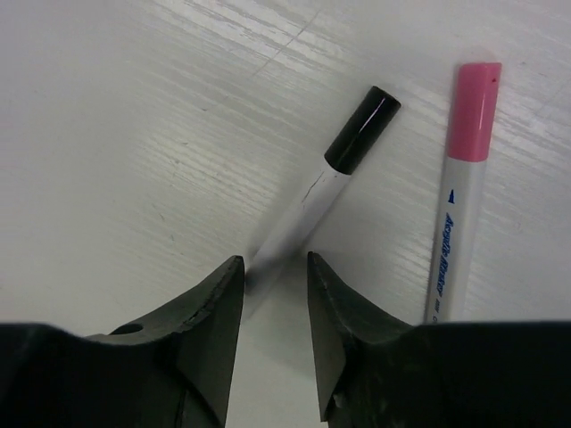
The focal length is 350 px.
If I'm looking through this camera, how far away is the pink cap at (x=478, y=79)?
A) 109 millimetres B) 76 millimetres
A
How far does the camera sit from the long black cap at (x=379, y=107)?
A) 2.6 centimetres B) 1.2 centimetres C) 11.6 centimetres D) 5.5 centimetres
C
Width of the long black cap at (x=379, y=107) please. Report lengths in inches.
0.5 inches
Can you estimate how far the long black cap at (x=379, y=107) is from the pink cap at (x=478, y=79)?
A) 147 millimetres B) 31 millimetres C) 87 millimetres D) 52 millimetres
B
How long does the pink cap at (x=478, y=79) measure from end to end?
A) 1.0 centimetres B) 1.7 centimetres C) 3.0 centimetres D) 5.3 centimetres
C
